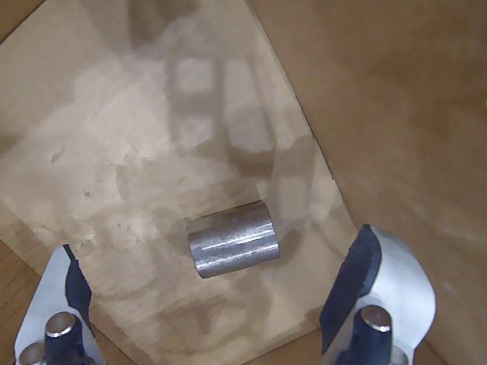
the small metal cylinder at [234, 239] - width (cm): 6
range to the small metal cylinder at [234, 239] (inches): 7
